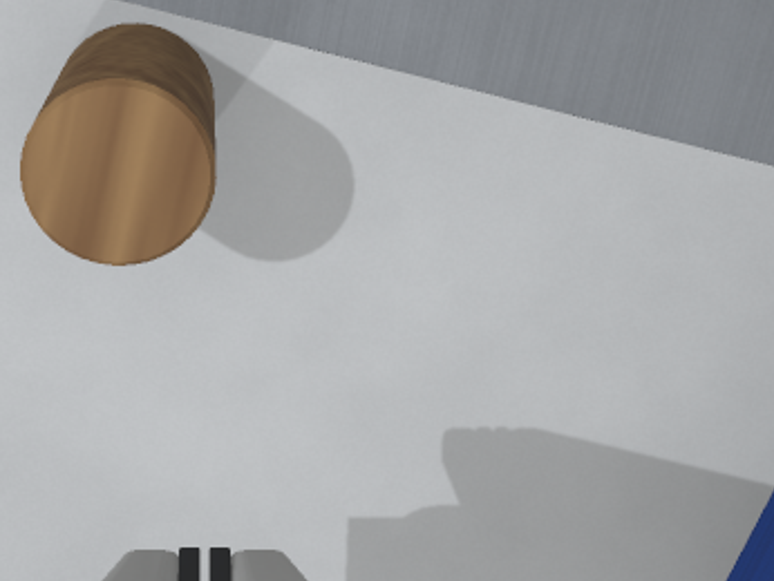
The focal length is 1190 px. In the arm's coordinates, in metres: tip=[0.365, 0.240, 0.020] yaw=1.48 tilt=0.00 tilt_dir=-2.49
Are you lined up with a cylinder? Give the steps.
Cylinder: at (124, 148)
Spot straight below the gripper: (205, 263)
Gap right in the picture ≈ -0.012 m
Gap up in the picture ≈ 0.037 m
Picture right, in the arm's axes = (cos(yaw), sin(yaw)) = (cos(1.48), sin(1.48)) = (0.091, 0.996)
Picture up, in the arm's axes = (-sin(yaw), cos(yaw)) = (-0.996, 0.091)
Move = gap right · picture right + gap up · picture up = -0.012 · (0.091, 0.996) + 0.037 · (-0.996, 0.091) = (-0.038, -0.009) m
Target = tip + move = (0.365, 0.240) + (-0.038, -0.009) = (0.327, 0.231) m
Length of the move = √((-0.038)² + (-0.009)²) = 0.039 m
Lined up (within 0.02 m)? 0.039 ≥ 0.02, so no
